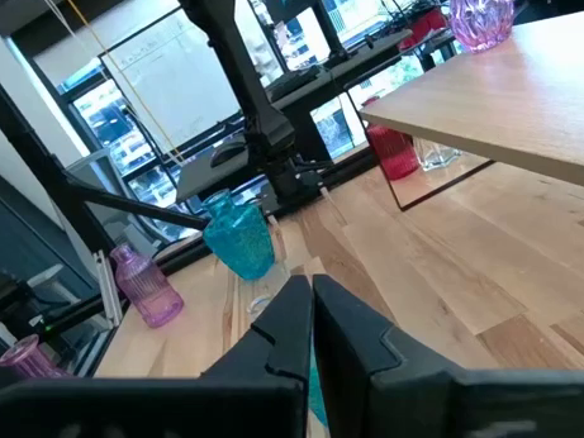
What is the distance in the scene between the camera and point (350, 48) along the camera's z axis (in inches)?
47.27

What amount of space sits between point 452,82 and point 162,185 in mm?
3346

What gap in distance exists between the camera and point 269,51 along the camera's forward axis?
3.137 meters

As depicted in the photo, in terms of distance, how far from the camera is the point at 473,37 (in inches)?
17.21

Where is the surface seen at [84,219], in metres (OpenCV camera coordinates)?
(-0.382, 0.001, 0.735)

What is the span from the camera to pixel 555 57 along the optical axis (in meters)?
0.314

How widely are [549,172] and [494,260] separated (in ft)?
0.663

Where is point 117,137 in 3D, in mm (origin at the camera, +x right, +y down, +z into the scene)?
(-1449, -676, 3329)

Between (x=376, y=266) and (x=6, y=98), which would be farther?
(x=6, y=98)

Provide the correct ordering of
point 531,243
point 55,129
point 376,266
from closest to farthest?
point 531,243 < point 376,266 < point 55,129

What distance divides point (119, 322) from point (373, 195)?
0.480 metres

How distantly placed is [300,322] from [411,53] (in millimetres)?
1236

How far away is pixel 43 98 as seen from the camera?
307.9 cm

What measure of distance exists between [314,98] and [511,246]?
81.9 cm

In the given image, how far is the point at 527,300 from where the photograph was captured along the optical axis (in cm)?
32.3

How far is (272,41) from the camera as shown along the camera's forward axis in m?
3.113

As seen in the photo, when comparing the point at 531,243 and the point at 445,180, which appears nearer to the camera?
the point at 531,243

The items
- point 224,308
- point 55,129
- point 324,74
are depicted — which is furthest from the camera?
point 55,129

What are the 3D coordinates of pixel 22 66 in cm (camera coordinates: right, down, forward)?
(-204.1, -115.4, 298.6)

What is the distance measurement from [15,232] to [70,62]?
137.4 cm

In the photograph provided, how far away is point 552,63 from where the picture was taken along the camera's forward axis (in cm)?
30.6

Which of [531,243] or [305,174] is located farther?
[305,174]

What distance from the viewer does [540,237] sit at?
38.0 centimetres
